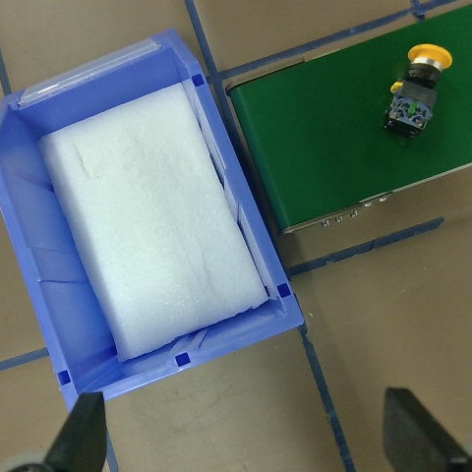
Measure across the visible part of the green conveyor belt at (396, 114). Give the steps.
True span ≈ 14.6 cm
Edge pixels: (370, 40), (420, 180)
Apparent span = sqrt((420 - 370)^2 + (180 - 40)^2) = 149 px
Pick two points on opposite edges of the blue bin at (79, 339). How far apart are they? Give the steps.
True span ≈ 20.1 cm
Edge pixels: (19, 261), (242, 174)
Apparent span = sqrt((242 - 19)^2 + (261 - 174)^2) = 239 px
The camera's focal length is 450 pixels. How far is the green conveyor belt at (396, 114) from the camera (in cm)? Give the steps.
Distance = focal length * true span / apparent span = 450 * 14.6 / 149 = 44.1 cm
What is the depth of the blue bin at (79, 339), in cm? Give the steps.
Distance = focal length * true span / apparent span = 450 * 20.1 / 239 = 37.8 cm
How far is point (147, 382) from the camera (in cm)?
35.3
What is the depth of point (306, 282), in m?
0.493
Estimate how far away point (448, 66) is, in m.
0.424
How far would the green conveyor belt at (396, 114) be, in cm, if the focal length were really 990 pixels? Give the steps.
Distance = focal length * true span / apparent span = 990 * 14.6 / 149 = 97.0 cm
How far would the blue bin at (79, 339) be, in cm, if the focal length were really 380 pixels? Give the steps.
Distance = focal length * true span / apparent span = 380 * 20.1 / 239 = 32.0 cm
